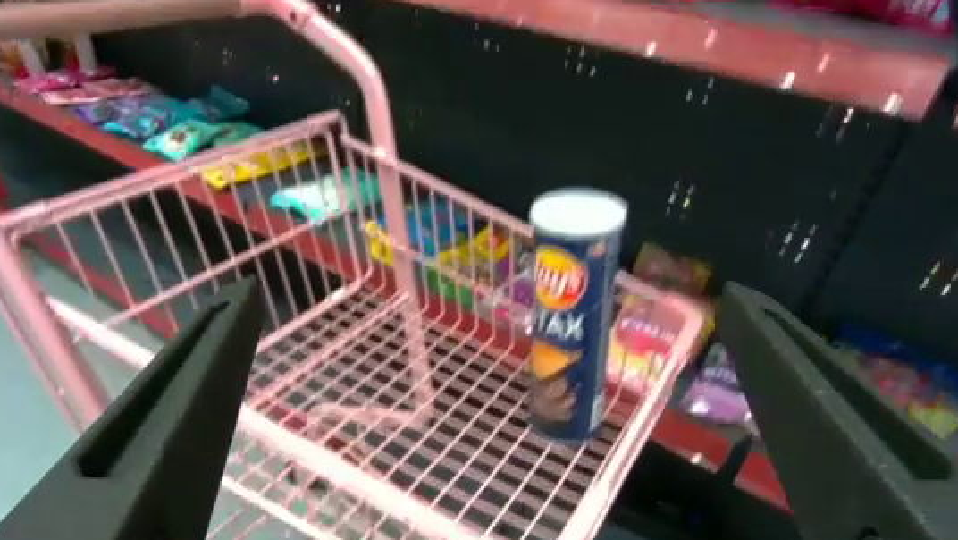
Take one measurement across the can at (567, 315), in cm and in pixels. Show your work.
True size: about 5.9 cm
Edges: (533, 315), (610, 315)
Size in the image = 610 - 533 = 77 px
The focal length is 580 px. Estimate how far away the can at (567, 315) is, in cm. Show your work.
Distance from the camera = focal length * true size / size in the image = 580 * 5.9 / 77 = 44.4 cm
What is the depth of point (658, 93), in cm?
81.9
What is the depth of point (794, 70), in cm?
47.4
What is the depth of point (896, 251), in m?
0.75
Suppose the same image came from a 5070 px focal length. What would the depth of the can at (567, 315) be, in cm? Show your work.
Distance from the camera = focal length * true size / size in the image = 5070 * 5.9 / 77 = 388.5 cm
